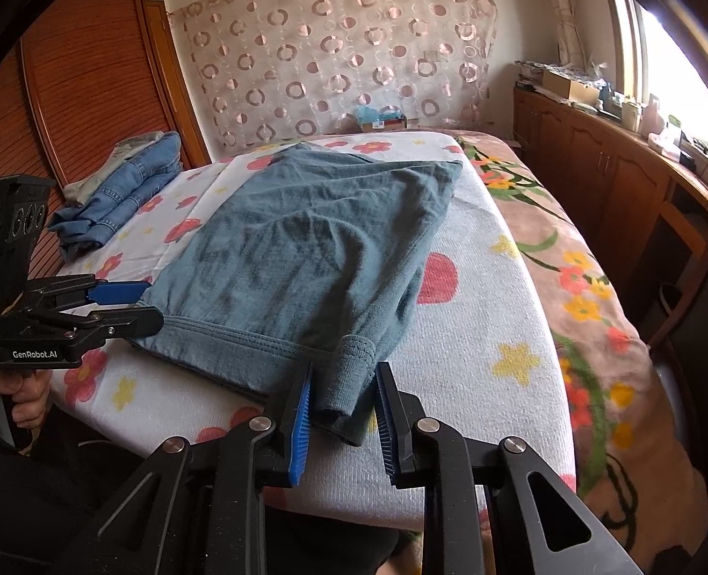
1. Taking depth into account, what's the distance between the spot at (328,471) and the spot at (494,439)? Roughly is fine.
7 centimetres
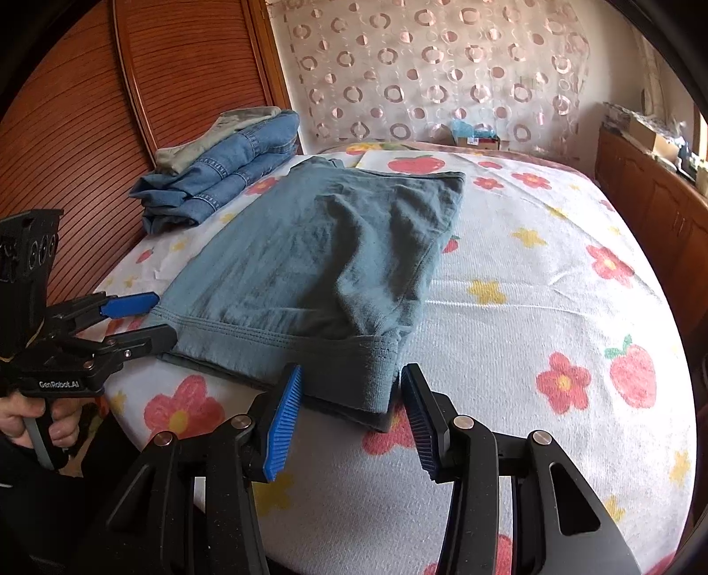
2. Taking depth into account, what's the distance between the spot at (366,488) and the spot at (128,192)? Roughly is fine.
96 centimetres
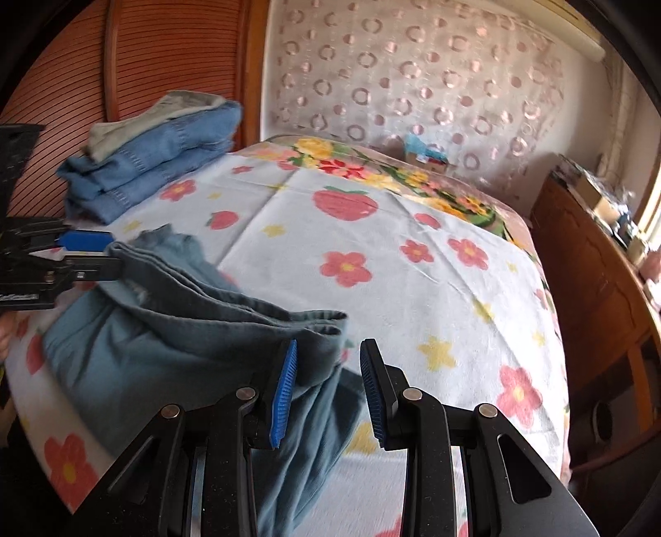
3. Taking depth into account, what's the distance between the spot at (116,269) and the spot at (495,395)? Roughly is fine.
30 centimetres
